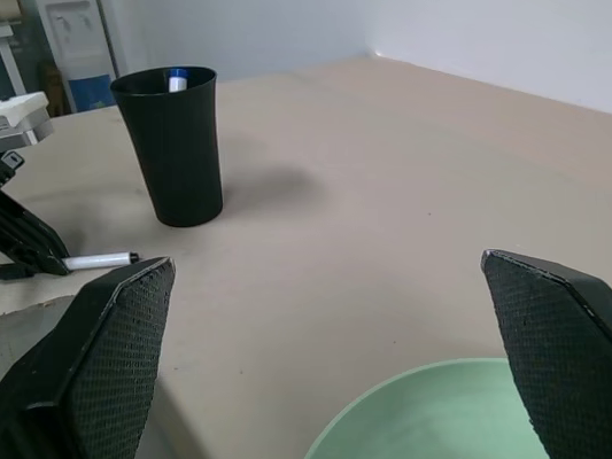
Question: depth from camera for the spot at (322, 372)
Options: 13.2 centimetres | 23.5 centimetres
Answer: 23.5 centimetres

Question: depth from camera for the spot at (294, 399)
Options: 113.9 centimetres | 38.2 centimetres | 66.0 centimetres | 22.1 centimetres
Answer: 22.1 centimetres

Question: depth from camera for the spot at (134, 270)
Options: 15.0 centimetres | 4.8 centimetres | 2.7 centimetres | 8.5 centimetres
Answer: 8.5 centimetres

